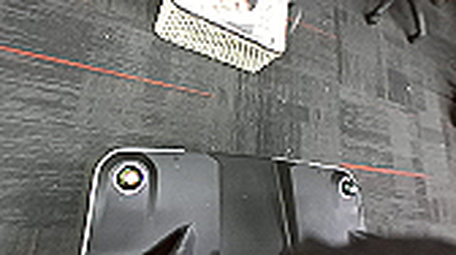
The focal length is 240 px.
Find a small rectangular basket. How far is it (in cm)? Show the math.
Position in the image: (183, 28)
Endpoints: (157, 15), (262, 65)
Span in the image = sqrt((262 - 157)^2 + (65 - 15)^2) = 116 px
Physical span ≈ 37.5 cm
Depth = focal length * physical span / span in the image = 240 * 37.5 / 116 = 77.6 cm
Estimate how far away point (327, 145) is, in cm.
103.7
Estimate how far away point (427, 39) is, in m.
1.610
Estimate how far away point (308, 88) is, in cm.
104.7
